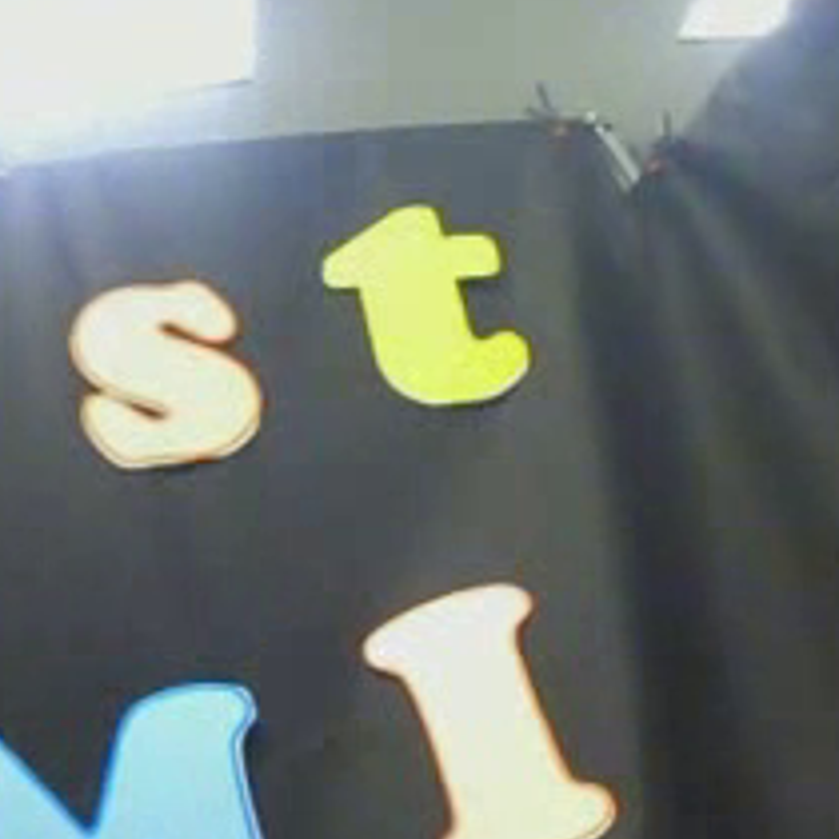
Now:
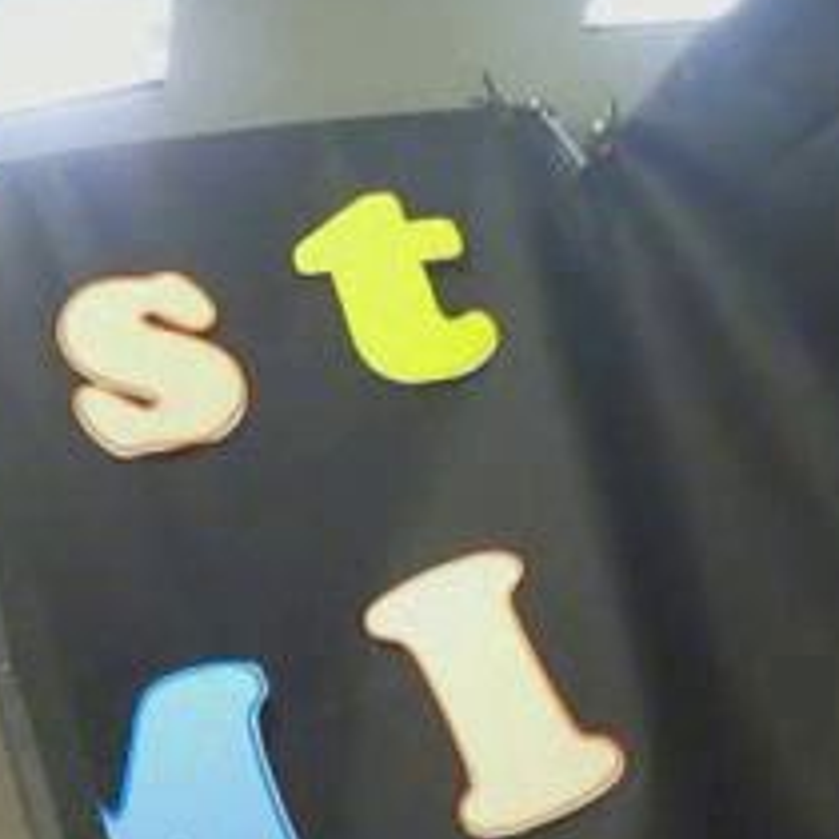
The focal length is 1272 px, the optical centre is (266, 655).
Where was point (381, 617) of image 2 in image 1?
[380, 646]
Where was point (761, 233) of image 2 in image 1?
[802, 260]
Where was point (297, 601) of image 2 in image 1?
[295, 625]
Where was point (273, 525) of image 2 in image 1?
[278, 546]
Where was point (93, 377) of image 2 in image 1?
[104, 386]
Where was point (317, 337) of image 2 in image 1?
[340, 354]
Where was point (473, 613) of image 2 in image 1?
[475, 646]
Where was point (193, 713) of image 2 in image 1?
[177, 734]
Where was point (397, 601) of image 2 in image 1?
[398, 630]
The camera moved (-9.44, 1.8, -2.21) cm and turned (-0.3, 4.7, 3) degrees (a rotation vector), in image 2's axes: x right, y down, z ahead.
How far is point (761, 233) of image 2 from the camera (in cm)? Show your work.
In image 1: (802, 260)
Lens distortion: too large to triangulate
Depth by eye ≈ 108.1 cm
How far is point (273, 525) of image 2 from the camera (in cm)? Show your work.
In image 1: (278, 546)
Lens distortion: too large to triangulate
Depth by eye ≈ 112.7 cm
